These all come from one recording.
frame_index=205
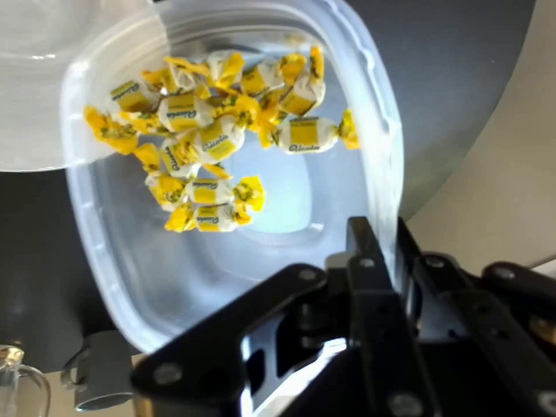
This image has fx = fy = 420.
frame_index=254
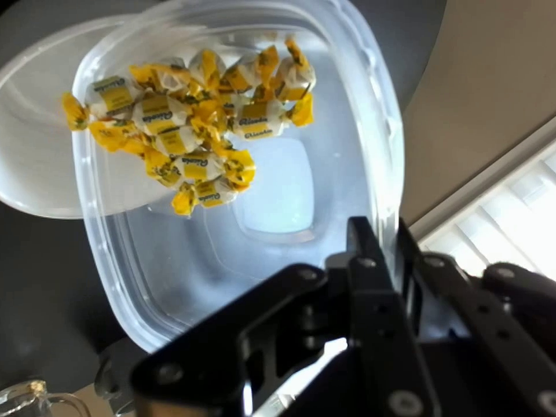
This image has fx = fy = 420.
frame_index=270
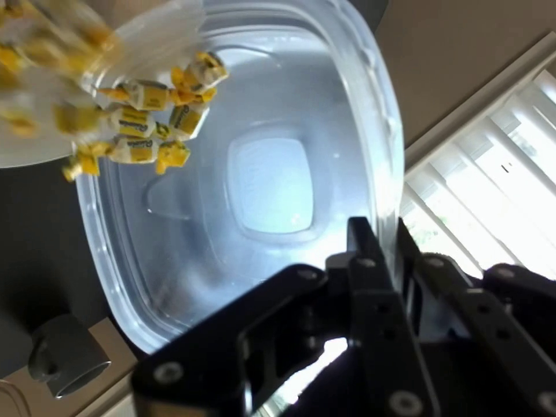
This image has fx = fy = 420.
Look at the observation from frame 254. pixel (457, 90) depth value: 84.8 centimetres
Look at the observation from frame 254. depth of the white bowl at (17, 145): 27.9 centimetres
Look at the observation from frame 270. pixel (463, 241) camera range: 93.3 centimetres
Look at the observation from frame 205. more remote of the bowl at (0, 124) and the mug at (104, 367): The mug
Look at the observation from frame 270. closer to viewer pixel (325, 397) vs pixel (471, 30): Pixel (325, 397)
